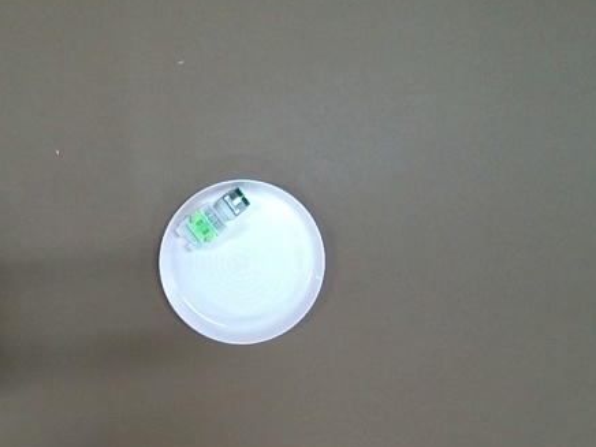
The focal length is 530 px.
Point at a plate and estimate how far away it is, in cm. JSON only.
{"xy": [249, 285], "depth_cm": 61.1}
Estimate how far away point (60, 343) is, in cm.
63.0
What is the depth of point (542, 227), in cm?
59.6
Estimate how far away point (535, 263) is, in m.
0.603
